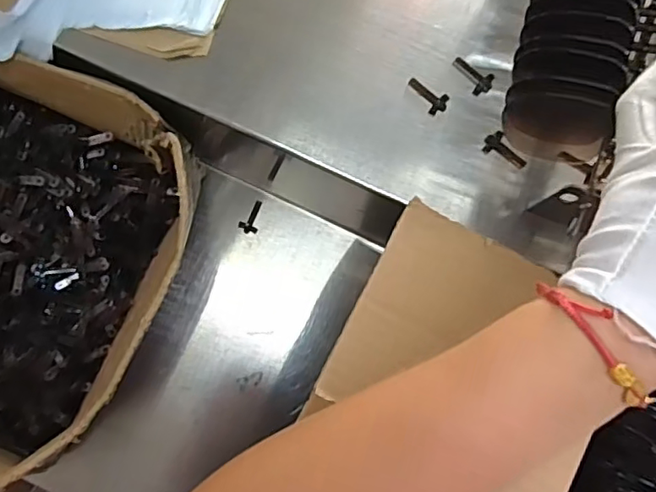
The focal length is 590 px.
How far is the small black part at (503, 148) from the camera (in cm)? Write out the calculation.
Opposite edges: (483, 143), (526, 163)
Actual size ≈ 3.1 cm
Size in pixels = √((526 − 483)² + (163 − 143)²) = 47 px
Depth = focal length × actual size / size in pixels = 590 × 3.1 / 47 = 38.9 cm
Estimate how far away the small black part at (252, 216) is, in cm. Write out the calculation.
Opposite edges: (256, 200), (250, 234)
Actual size ≈ 3.0 cm
Size in pixels = √((256 − 250)² + (234 − 200)²) = 35 px
Depth = focal length × actual size / size in pixels = 590 × 3.0 / 35 = 50.6 cm
